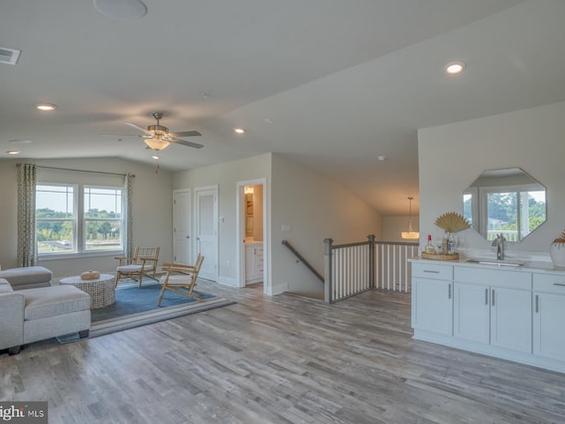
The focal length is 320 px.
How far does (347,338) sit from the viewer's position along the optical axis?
146 inches

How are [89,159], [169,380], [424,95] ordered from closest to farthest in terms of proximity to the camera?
[169,380] → [424,95] → [89,159]

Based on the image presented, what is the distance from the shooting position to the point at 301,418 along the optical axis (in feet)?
7.36

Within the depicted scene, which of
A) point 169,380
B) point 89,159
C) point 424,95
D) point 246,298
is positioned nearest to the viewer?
point 169,380

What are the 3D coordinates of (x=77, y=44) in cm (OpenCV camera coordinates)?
(-144, -119, 230)

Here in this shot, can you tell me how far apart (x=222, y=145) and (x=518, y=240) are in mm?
4778

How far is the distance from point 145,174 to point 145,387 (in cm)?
631

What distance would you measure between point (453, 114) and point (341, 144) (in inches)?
72.8

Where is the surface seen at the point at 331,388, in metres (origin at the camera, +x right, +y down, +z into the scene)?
(0.41, 1.48, 2.62)

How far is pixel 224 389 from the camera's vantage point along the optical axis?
8.73 ft

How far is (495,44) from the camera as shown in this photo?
8.22ft

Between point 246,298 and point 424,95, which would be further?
point 246,298

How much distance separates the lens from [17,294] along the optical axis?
3.49 m

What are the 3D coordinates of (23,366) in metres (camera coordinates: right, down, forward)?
(-2.49, 1.49, 3.16)

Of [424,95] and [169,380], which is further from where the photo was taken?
[424,95]

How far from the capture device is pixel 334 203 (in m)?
7.05

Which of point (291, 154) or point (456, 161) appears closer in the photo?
point (456, 161)

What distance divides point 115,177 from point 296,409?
703 cm

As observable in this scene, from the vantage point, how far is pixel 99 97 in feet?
11.2

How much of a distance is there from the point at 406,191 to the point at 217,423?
18.5 feet

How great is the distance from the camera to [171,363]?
315 centimetres

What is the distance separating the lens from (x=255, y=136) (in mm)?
5284

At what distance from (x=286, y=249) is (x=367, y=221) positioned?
286cm
